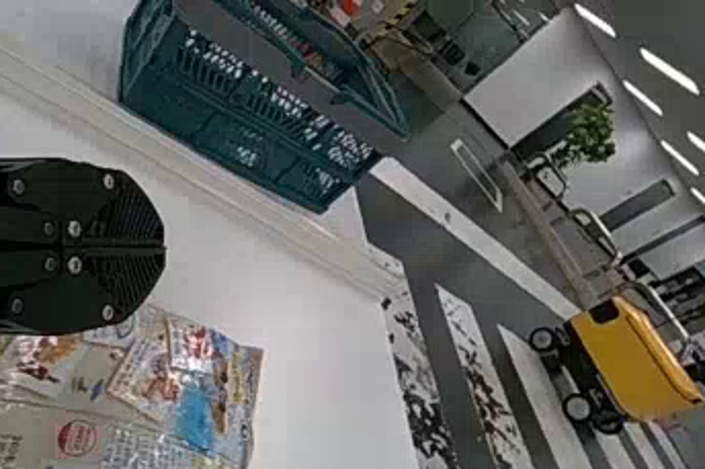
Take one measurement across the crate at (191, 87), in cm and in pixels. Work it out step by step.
True size ≈ 31.8 cm
Edge pixels: (125, 37), (341, 194)
Size in the image = √((341 - 125)² + (194 - 37)²) = 267 px
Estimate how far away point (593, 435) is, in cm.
315.2
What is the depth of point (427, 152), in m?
4.78
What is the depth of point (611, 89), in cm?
865.5
